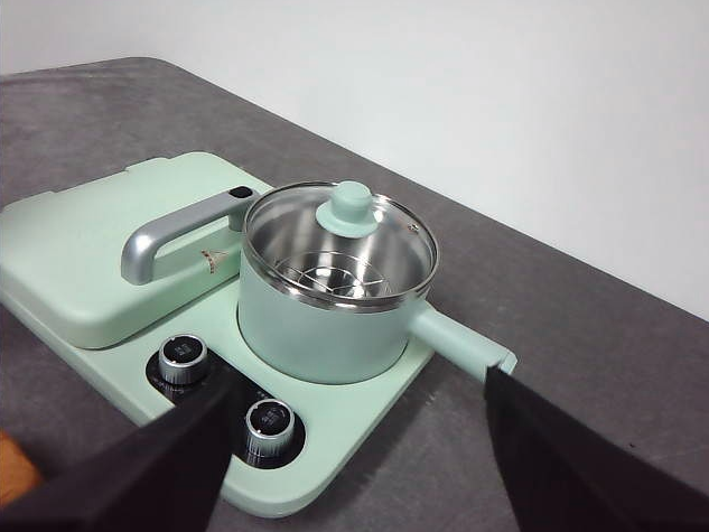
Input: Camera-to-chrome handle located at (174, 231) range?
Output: Roughly 40.1 centimetres
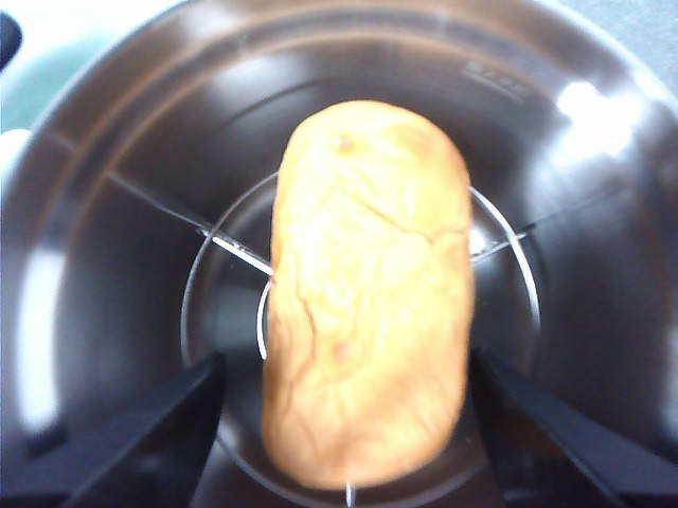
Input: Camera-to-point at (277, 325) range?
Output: Roughly 10.4 centimetres
